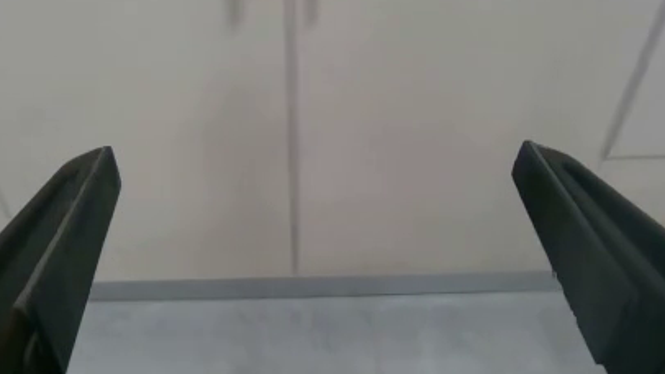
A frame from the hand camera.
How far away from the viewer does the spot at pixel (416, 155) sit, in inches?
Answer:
Approx. 27.4in
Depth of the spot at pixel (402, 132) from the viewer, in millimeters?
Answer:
Approx. 671mm
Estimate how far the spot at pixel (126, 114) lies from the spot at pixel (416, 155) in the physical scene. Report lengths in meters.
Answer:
Approx. 0.364m
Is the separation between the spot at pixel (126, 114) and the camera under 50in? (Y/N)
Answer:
Y
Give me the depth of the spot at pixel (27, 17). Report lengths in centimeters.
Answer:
Approx. 53.4cm
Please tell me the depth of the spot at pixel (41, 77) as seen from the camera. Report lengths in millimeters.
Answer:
Approx. 577mm
